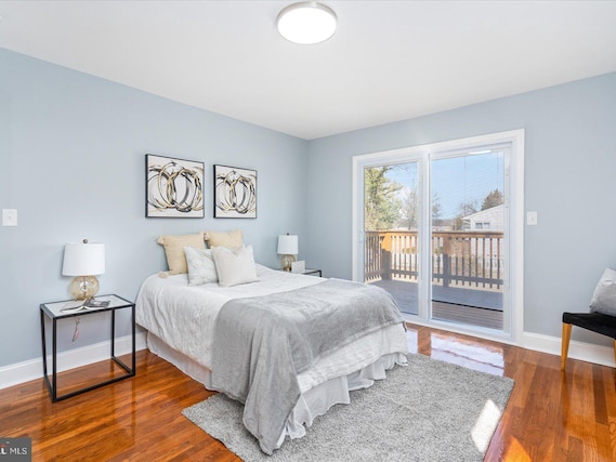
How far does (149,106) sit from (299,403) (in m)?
2.99

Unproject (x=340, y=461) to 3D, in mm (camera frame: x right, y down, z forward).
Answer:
(164, 1170, 1656)

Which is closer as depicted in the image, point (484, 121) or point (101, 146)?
point (101, 146)

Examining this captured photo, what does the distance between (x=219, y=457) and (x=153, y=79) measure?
9.69 ft

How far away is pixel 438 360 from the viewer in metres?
2.89

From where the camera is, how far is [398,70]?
2737 millimetres

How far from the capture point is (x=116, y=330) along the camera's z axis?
300 cm

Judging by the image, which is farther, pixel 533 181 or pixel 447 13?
pixel 533 181

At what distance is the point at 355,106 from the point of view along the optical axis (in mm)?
3577

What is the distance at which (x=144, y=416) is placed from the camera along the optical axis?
2053mm

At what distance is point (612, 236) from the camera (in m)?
2.83

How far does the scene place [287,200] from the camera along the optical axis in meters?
4.71

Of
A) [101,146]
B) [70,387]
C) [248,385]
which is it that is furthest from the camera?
[101,146]

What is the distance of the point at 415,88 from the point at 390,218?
5.40 ft

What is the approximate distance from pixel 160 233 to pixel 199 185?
666 millimetres

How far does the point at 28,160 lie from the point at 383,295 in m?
2.99

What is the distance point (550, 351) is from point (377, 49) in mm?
3111

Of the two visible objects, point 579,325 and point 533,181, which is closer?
point 579,325

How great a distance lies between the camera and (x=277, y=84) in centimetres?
302

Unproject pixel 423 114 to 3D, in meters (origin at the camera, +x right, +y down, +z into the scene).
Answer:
(1.34, -1.36, 3.81)

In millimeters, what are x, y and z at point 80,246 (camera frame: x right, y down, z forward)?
(-1748, 116, 2477)

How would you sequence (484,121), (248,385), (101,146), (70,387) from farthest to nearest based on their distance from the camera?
(484,121), (101,146), (70,387), (248,385)

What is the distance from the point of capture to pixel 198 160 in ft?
11.8
